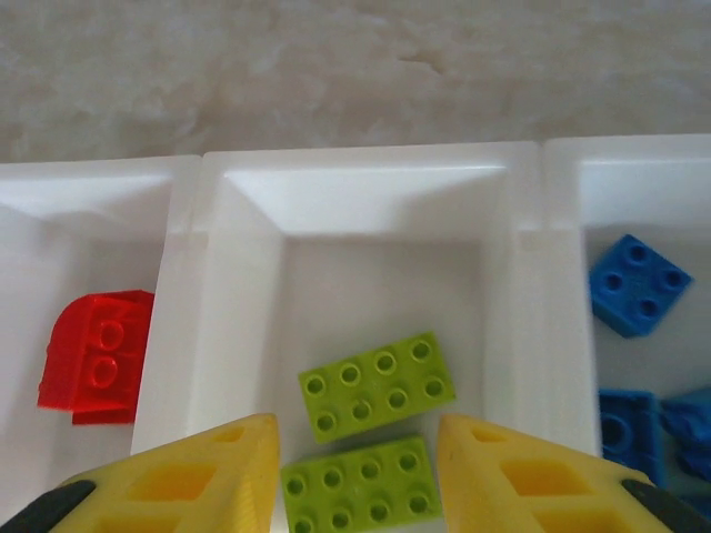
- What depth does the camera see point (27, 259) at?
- 21.4 centimetres
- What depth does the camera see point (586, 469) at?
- 6.7 centimetres
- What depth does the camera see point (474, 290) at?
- 21.0 centimetres
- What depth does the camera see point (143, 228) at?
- 22.3 centimetres
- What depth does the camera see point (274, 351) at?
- 21.6 centimetres
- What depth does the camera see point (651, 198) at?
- 16.0 centimetres
